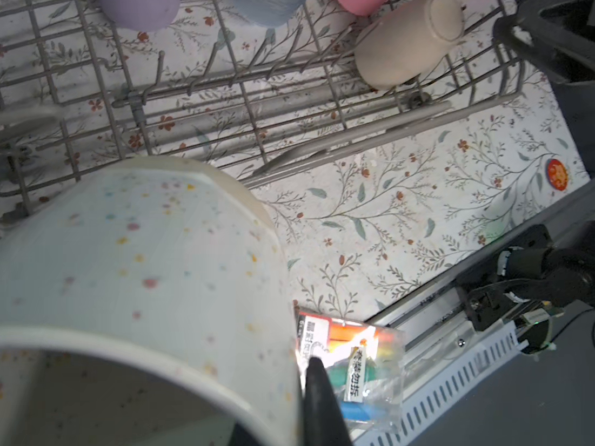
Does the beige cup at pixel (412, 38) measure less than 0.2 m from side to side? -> Yes.
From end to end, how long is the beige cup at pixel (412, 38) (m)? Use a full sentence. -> The true length of the beige cup at pixel (412, 38), not its pixel size, is 0.123 m.
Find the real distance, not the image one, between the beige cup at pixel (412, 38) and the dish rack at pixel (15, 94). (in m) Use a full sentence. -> The estimated distance from the dish rack at pixel (15, 94) to the beige cup at pixel (412, 38) is 0.389 m.
